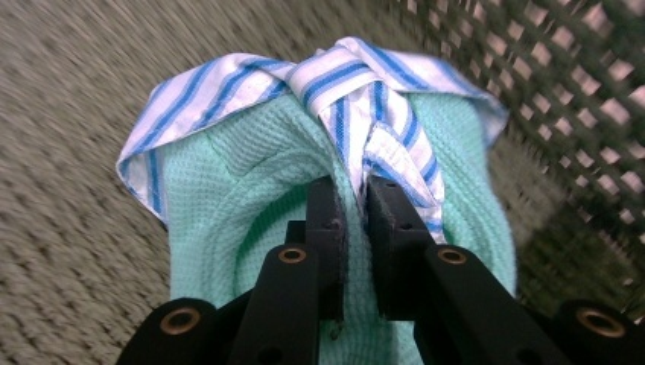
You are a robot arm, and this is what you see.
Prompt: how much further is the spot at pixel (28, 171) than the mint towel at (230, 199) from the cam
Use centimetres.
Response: ~3.5 centimetres

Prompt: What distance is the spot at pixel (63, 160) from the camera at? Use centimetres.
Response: ~14.8 centimetres

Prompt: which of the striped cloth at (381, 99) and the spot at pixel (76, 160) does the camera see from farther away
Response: the spot at pixel (76, 160)

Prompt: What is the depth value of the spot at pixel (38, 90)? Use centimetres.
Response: ~15.1 centimetres

